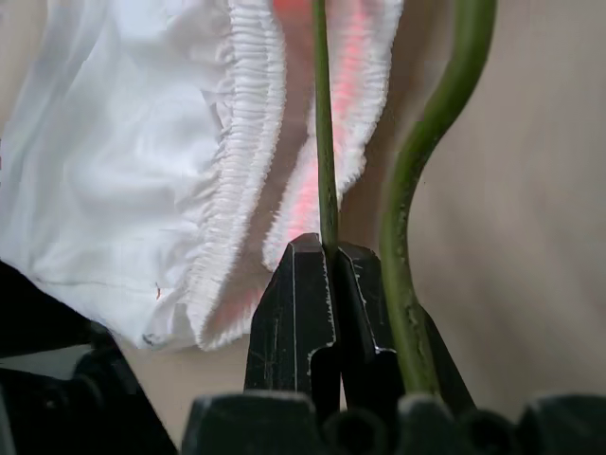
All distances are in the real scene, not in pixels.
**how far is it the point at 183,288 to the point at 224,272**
2.8 cm

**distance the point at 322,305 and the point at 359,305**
0.6 cm

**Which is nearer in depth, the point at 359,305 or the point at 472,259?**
The point at 359,305

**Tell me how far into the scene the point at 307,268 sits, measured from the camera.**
7.0 cm

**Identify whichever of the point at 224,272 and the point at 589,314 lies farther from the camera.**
The point at 224,272

